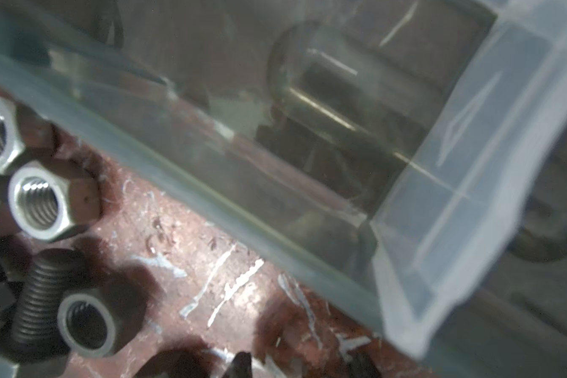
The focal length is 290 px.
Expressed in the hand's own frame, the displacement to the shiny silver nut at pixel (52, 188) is 7.8 cm to the left, 5.0 cm up and 2.4 cm forward.
